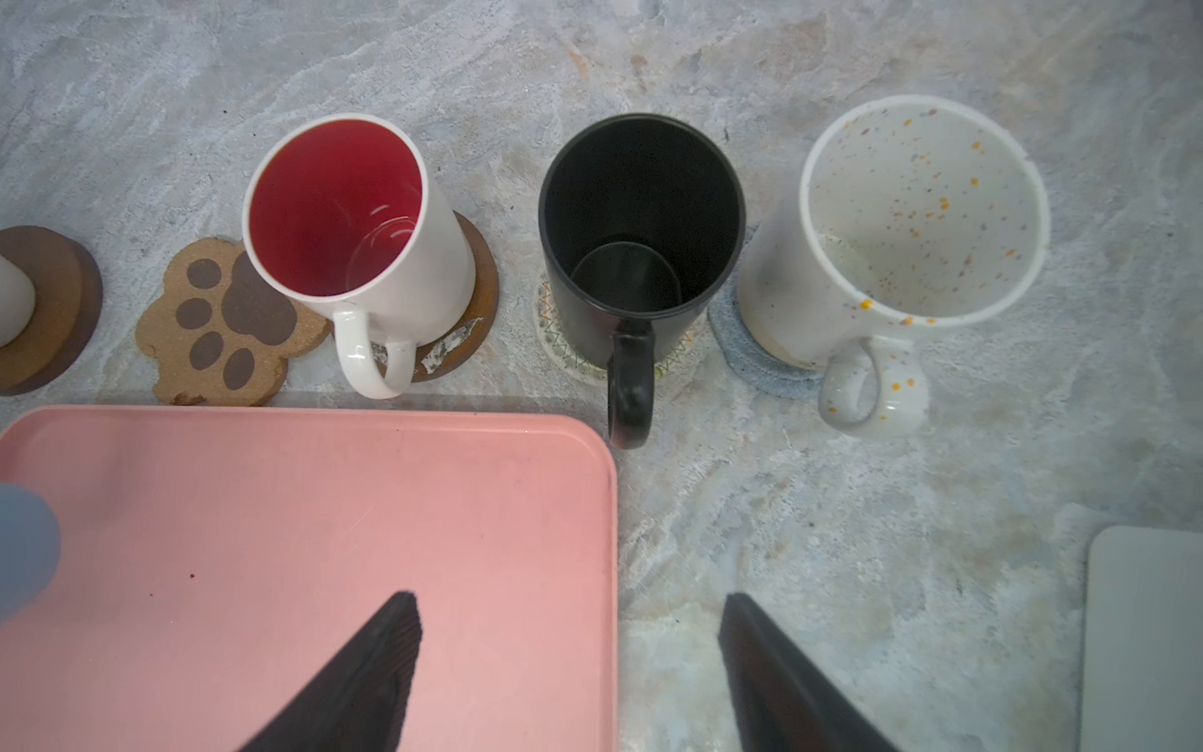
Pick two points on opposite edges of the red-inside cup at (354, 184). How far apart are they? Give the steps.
Actual size ≈ 8.6 cm
Opposite edges: (267, 272), (402, 137)
Size in pixels = √((402 - 267)² + (272 - 137)²) = 191 px
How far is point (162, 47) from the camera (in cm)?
34.2
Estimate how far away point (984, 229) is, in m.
0.18
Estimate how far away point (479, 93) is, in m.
0.31
